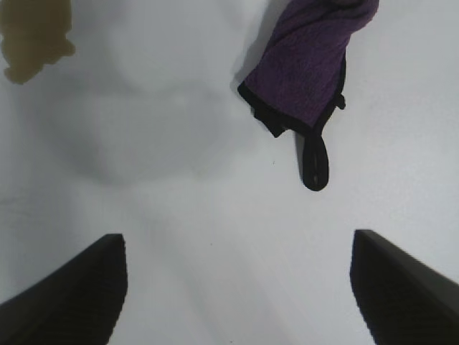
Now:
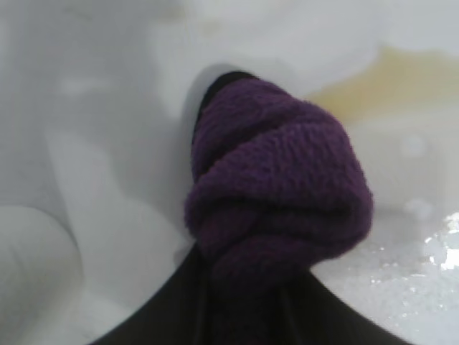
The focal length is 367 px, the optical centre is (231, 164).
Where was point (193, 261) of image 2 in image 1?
on the gripper
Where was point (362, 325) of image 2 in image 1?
on the gripper
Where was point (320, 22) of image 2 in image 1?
out of view
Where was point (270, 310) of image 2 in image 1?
on the gripper
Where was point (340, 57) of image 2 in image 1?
out of view
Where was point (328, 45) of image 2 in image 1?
out of view
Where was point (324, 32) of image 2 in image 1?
out of view
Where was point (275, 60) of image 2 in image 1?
out of view
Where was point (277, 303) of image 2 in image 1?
on the gripper
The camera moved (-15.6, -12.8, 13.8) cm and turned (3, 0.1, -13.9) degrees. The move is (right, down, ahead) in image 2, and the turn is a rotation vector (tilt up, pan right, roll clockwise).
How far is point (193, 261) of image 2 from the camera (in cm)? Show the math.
Match in image 1: it moves with the camera, so can't triangulate
Depth ~ 9.7 cm
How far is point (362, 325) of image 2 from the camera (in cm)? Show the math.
Match in image 1: it moves with the camera, so can't triangulate
Depth ~ 6.8 cm
